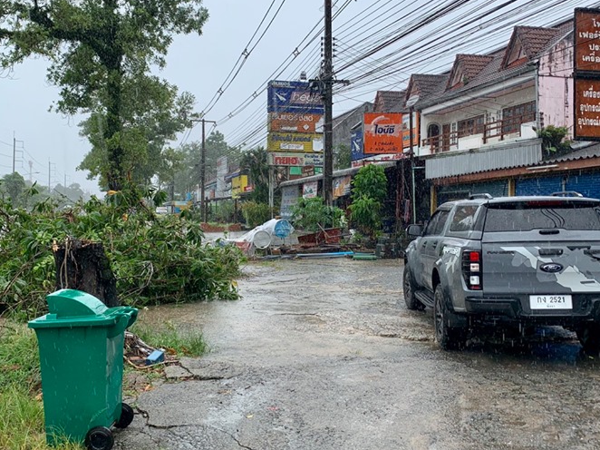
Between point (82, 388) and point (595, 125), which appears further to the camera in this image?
point (595, 125)

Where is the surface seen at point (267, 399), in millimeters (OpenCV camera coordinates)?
(-273, 1471, 5616)

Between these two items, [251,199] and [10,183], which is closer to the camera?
[251,199]

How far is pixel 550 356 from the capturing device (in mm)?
7188

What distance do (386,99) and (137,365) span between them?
129 ft

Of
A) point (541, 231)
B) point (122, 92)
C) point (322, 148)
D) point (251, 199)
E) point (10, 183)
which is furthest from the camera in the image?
point (10, 183)

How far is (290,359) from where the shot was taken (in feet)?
23.4

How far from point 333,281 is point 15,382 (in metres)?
10.0

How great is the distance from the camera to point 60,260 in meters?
6.30

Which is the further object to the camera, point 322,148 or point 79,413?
point 322,148

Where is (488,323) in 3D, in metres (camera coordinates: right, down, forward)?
(1.92, 1.00, 6.79)

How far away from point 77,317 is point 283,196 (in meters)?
36.8

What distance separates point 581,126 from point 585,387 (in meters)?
9.74

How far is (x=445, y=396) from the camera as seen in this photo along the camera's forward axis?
565cm

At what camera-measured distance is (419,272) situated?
9438mm

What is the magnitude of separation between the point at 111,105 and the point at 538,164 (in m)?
14.3

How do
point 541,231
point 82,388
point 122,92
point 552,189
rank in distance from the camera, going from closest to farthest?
1. point 82,388
2. point 541,231
3. point 552,189
4. point 122,92

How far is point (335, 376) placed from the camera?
6.40 meters

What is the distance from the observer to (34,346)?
6553 millimetres

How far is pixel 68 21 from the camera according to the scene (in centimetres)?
2105

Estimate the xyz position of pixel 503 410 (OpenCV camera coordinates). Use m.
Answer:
(1.60, 1.45, 5.26)

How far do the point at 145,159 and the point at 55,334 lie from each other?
66.5 ft

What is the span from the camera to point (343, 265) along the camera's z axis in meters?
19.3
